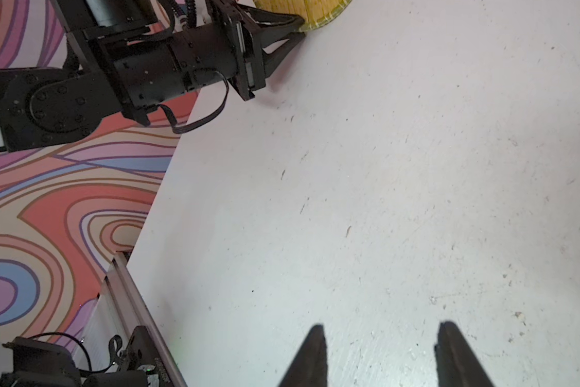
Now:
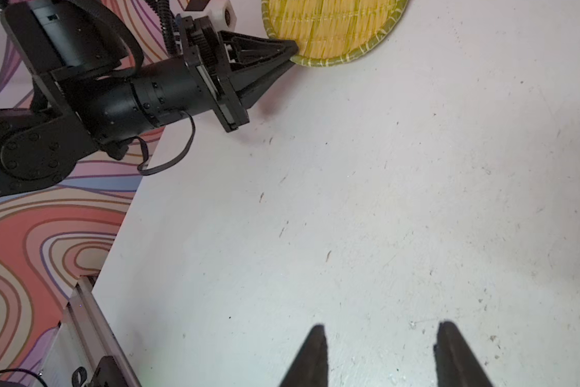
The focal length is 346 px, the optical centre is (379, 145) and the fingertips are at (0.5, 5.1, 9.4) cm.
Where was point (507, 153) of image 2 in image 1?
[535, 123]
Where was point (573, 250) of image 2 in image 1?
out of view
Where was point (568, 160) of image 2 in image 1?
out of view
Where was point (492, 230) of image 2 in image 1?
[518, 203]
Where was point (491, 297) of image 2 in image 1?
[516, 272]
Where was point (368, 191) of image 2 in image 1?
[388, 166]
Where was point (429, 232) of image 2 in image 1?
[451, 206]
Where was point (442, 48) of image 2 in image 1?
[465, 17]
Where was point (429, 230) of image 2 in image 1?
[452, 204]
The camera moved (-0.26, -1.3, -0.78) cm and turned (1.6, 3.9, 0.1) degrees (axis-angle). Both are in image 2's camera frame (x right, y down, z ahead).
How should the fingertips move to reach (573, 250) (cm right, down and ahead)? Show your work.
Same point in image 1: out of view, so can't triangulate
Estimated depth ≈ 20.6 cm
Right of the camera ≈ 11.6 cm
Down from the camera ≈ 5.8 cm
Offset = (right, down, depth) - fingertips = (11.6, 5.8, 20.6) - (0.5, 5.1, 9.4) = (11.1, 0.7, 11.2) cm
Between the fingers? no
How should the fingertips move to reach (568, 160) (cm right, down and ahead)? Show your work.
Same point in image 1: out of view, so can't triangulate
Estimated depth ≈ 22.4 cm
Right of the camera = (x - centre x) × depth / focal length = (568 - 379) × 22.4 / 346 = 12.2 cm
Down from the camera = (y - centre y) × depth / focal length = (160 - 145) × 22.4 / 346 = 1.0 cm
Offset = (right, down, depth) - fingertips = (12.2, 1.0, 22.4) - (0.5, 5.1, 9.4) = (11.7, -4.1, 13.0) cm
Between the fingers? no
